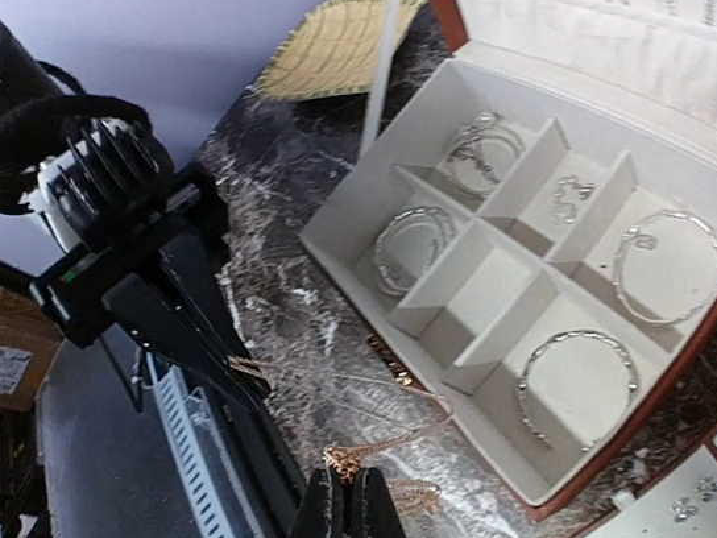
dist the spot at (359, 247) to the spot at (206, 62) (centimeters)?
=> 46.9 centimetres
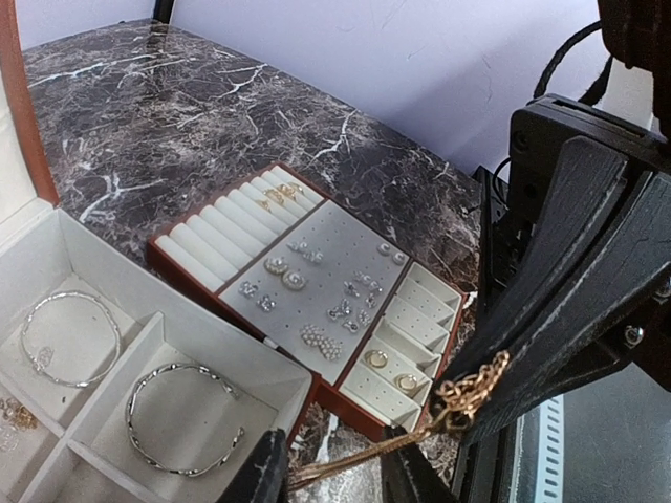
dist the spot at (618, 170) to the spot at (430, 234) (centimeters)?
=> 32.0 centimetres
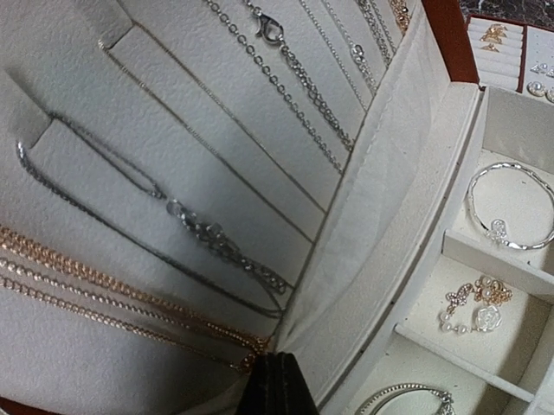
dist the spot at (259, 15) to the spot at (451, 349) (centimeters)?
=> 17.6 centimetres
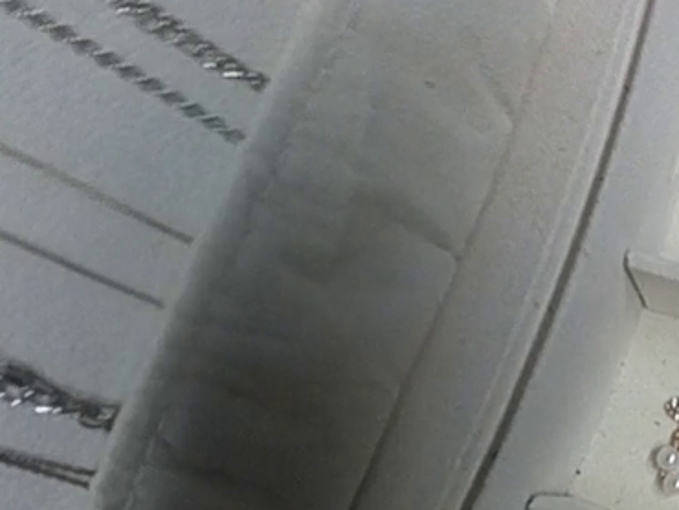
dist the spot at (485, 252) to the spot at (114, 347) (centimeters)?
=> 6.7 centimetres
